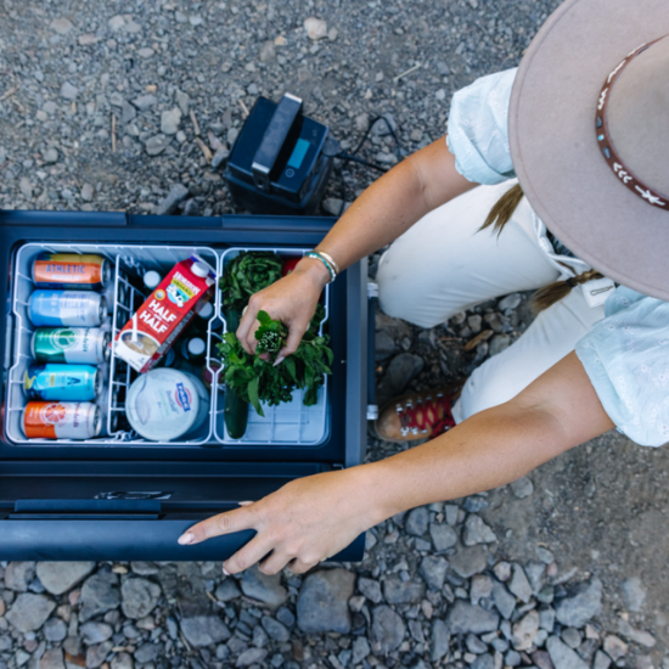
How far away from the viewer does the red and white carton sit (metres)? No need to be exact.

0.99 m

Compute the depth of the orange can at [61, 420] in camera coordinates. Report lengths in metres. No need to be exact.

0.97 m

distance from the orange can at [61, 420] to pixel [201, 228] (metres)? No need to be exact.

0.35 m

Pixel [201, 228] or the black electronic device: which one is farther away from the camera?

the black electronic device

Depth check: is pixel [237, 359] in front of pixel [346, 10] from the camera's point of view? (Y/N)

Y

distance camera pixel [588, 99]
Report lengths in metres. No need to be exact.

0.72 m

